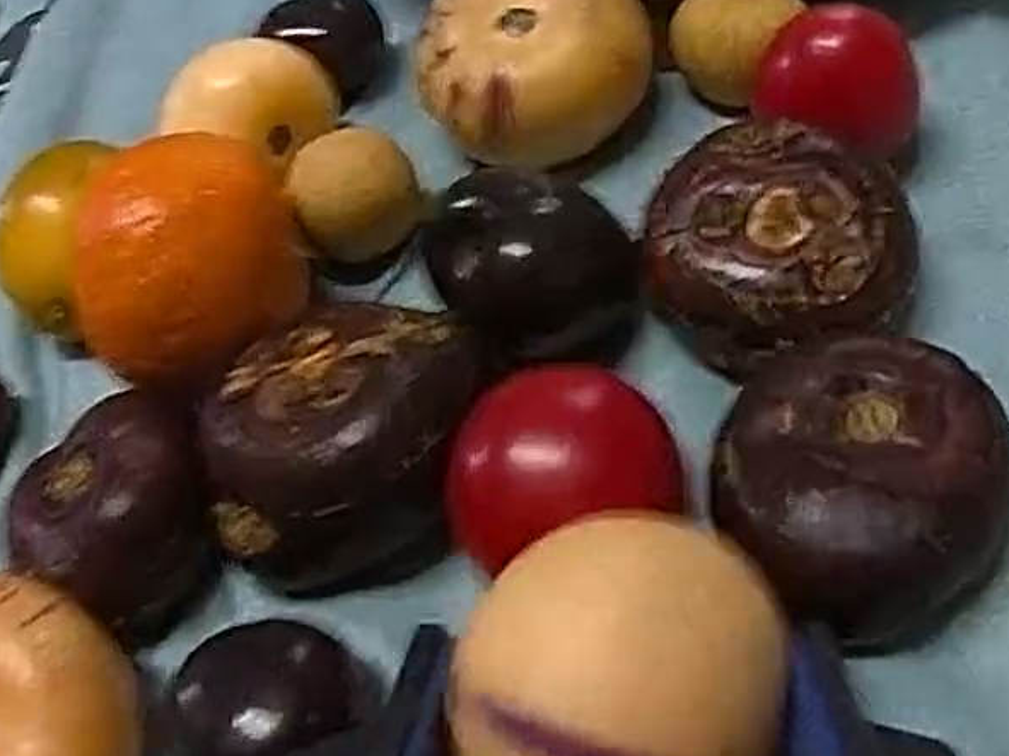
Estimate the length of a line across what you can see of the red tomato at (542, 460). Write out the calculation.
True size ≈ 3.0 cm
Edges: (444, 493), (666, 421)
Size in pixels = √((666 − 444)² + (493 − 421)²) = 233 px
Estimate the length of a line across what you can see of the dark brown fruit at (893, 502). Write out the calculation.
True size ≈ 4.0 cm
Edges: (773, 359), (972, 597)
Size in pixels = √((972 − 773)² + (597 − 359)²) = 310 px
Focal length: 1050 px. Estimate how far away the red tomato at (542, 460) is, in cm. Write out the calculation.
Depth = focal length × true size / size in pixels = 1050 × 3.0 / 233 = 13.5 cm
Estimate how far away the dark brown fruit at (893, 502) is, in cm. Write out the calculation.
Depth = focal length × true size / size in pixels = 1050 × 4.0 / 310 = 13.5 cm
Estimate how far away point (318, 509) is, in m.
0.138
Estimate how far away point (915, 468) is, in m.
0.123
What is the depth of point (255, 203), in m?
0.162
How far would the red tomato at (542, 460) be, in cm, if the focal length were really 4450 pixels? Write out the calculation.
Depth = focal length × true size / size in pixels = 4450 × 3.0 / 233 = 57.3 cm
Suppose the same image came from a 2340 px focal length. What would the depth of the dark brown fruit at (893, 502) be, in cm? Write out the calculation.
Depth = focal length × true size / size in pixels = 2340 × 4.0 / 310 = 30.2 cm
